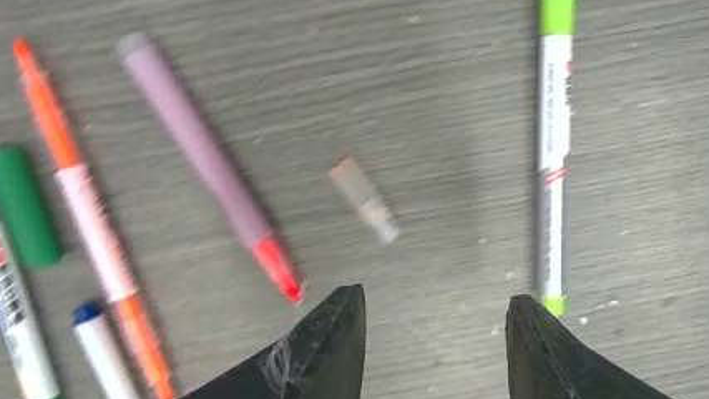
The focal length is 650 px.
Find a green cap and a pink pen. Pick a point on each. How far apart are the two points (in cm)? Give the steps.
Green cap: pixel (9, 167), depth ≈ 21.7 cm
Pink pen: pixel (141, 55), depth ≈ 21.3 cm
Offset in the image plane ≈ 6.0 cm
Depth offset = 21.7 - 21.3 = 0.4 cm
Distance = √(offset in the image plane² + depth offset²) = √(6.0² + 0.4²) = 6.0 cm
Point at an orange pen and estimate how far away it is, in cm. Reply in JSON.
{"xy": [108, 258], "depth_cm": 22.5}
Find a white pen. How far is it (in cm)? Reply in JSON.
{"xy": [15, 316], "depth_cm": 22.6}
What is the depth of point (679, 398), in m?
0.258
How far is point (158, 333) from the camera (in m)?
0.238
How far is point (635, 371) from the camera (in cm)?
25.4
